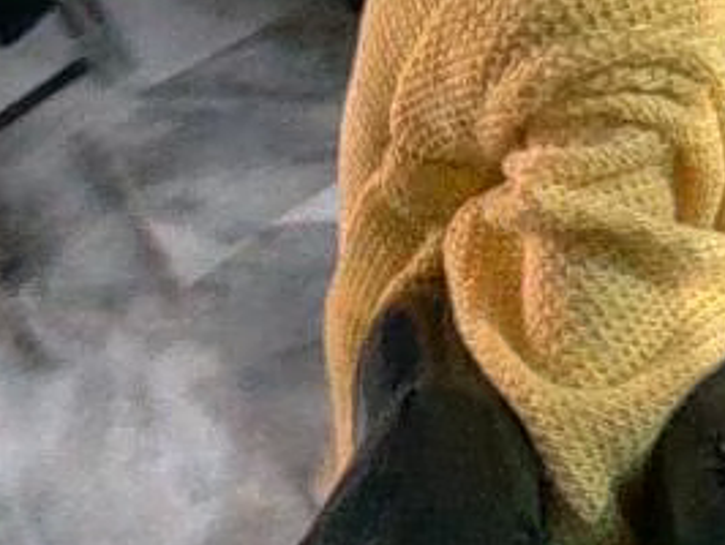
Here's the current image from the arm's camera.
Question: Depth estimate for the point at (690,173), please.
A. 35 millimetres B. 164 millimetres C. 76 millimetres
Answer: C.

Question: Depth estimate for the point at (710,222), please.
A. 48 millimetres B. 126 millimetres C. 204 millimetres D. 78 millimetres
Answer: D.

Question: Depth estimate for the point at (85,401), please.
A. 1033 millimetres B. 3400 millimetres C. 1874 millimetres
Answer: A.

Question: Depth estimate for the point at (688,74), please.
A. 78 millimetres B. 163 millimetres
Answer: A.

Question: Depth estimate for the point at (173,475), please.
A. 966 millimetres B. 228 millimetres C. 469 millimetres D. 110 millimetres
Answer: A.

